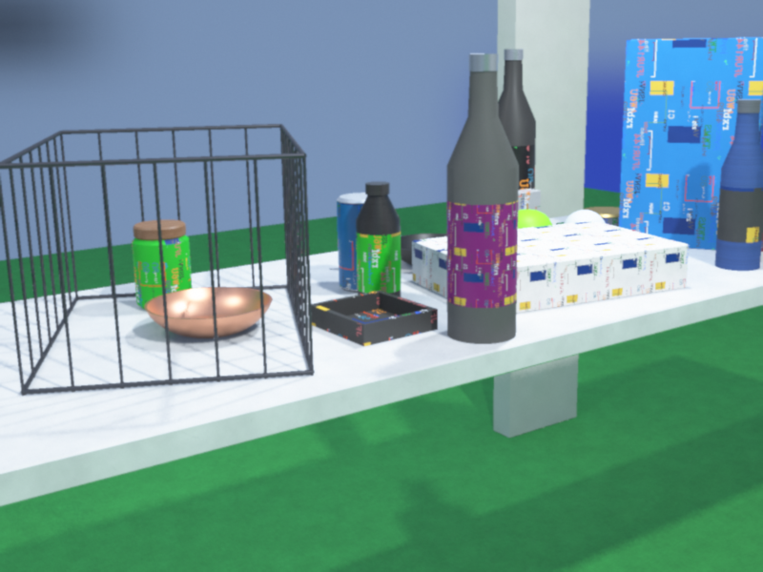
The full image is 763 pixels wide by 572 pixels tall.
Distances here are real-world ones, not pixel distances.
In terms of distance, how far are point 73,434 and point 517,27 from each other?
6.400ft

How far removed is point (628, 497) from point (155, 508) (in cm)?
116.4

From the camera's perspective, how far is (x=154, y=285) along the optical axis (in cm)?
117.6

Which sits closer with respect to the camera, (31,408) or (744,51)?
(31,408)

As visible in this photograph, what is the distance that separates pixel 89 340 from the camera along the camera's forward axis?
1076 millimetres

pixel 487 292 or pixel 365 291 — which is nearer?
pixel 487 292

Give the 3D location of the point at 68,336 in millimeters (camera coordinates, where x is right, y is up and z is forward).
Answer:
(-290, -46, 902)

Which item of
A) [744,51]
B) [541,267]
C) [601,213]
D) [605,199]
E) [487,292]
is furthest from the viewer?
[605,199]

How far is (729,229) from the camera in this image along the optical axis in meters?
1.337

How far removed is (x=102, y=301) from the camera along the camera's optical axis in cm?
124.2

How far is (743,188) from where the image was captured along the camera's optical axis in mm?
1315

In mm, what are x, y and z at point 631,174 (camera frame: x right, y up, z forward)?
(386, 171, 1501)

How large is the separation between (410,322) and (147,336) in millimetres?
295

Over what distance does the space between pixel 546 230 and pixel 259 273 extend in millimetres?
561

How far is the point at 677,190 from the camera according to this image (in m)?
1.478

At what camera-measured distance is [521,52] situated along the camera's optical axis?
1549 millimetres

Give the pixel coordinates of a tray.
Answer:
[373, 311]

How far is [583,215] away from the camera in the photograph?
1.434m
